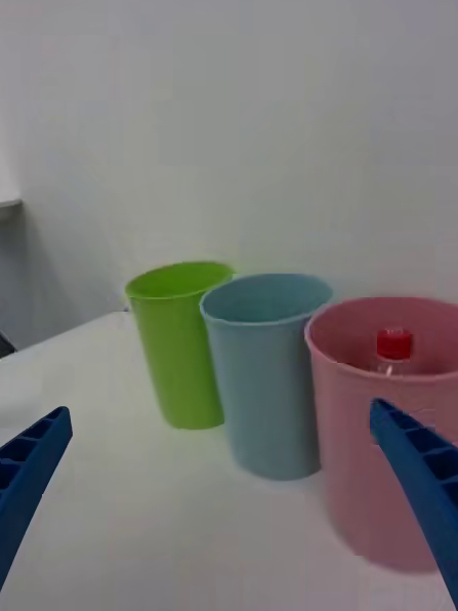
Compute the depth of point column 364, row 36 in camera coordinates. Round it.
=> 18 inches
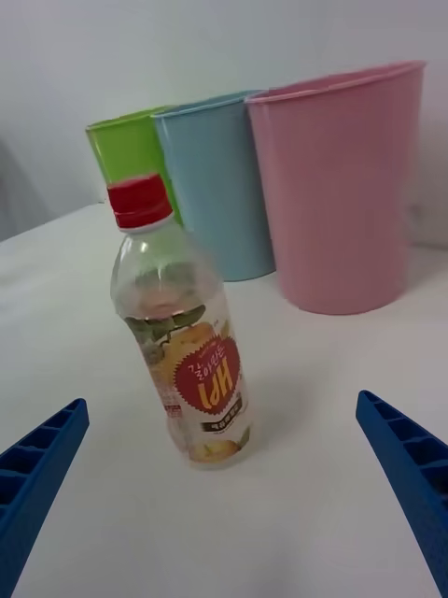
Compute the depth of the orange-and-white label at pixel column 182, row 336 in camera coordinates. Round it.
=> 8 inches
